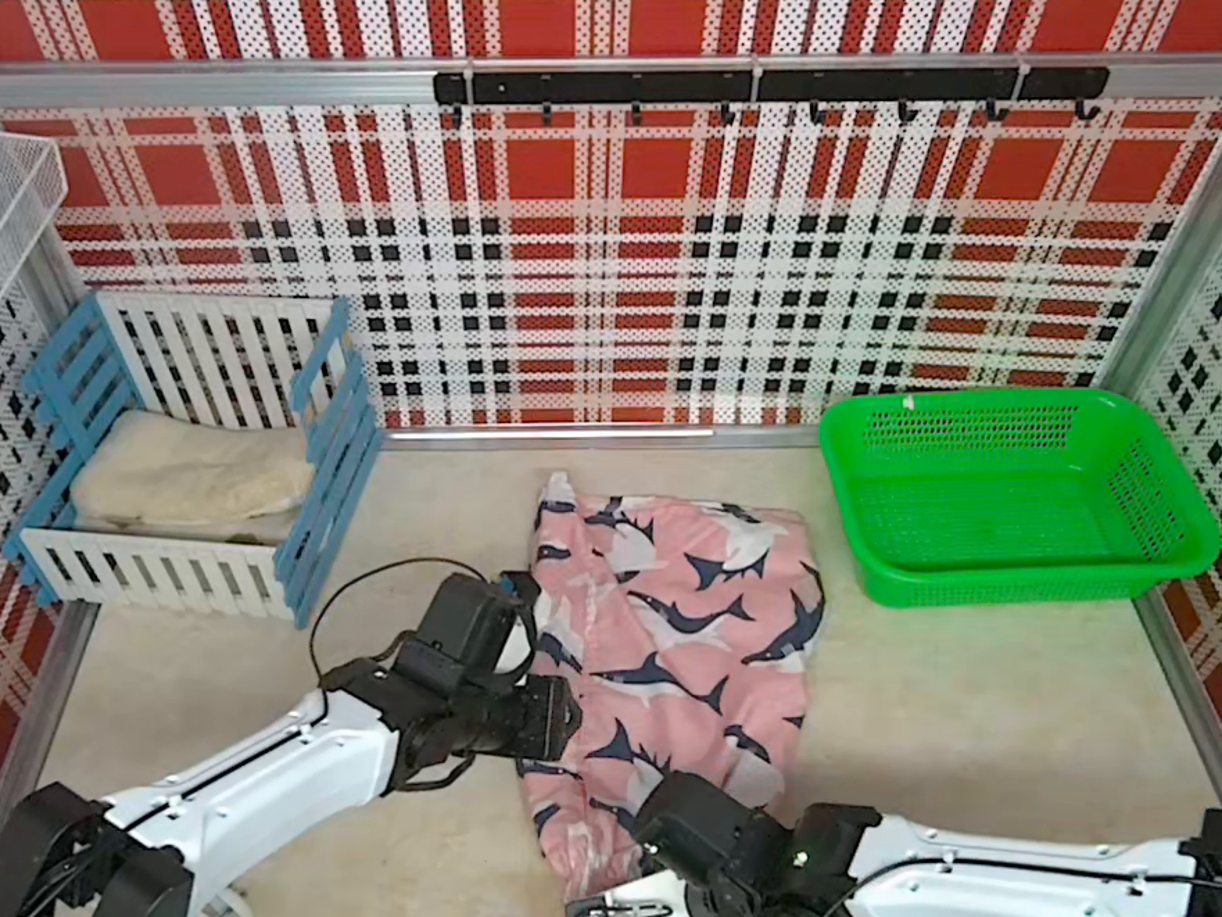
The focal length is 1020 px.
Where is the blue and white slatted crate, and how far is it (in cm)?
(196, 447), 117.5 cm
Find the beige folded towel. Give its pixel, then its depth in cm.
(144, 469), 114.0 cm
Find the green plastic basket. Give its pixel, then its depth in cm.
(1002, 498), 119.5 cm
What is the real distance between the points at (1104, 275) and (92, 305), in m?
1.107
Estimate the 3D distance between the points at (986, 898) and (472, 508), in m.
0.742
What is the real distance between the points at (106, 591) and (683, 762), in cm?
62.1
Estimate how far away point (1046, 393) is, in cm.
121.1
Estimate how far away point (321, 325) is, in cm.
109.5
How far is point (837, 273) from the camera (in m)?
1.120
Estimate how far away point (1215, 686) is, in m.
1.060
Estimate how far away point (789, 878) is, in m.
0.612
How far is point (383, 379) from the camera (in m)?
1.245
